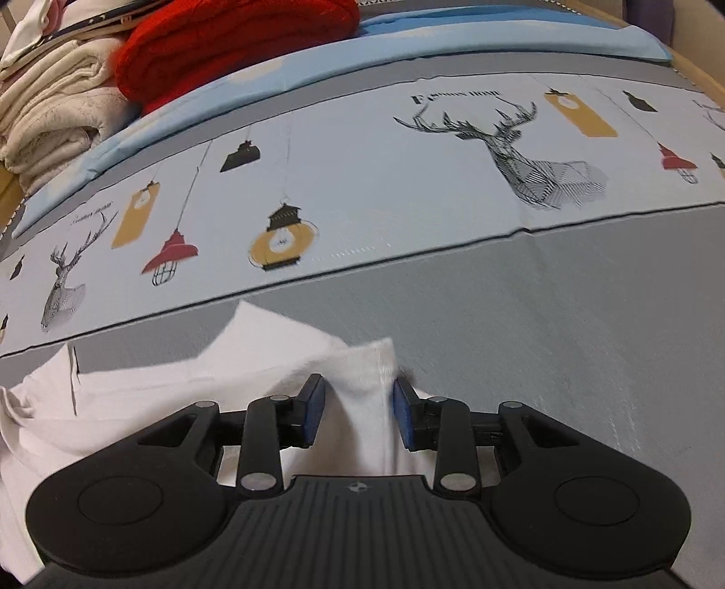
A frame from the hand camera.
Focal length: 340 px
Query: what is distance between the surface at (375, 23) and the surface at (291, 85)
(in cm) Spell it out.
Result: Thirty-nine centimetres
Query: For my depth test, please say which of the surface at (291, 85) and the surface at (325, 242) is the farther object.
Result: The surface at (291, 85)
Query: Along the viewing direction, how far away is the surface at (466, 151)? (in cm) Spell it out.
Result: Thirty centimetres
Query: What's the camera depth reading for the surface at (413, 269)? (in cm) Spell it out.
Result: Twenty-four centimetres
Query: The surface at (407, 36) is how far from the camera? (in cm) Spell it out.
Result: Forty-eight centimetres
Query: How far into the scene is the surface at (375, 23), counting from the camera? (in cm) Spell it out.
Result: Sixty-three centimetres
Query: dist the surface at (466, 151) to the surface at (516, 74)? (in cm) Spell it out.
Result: Twenty-five centimetres
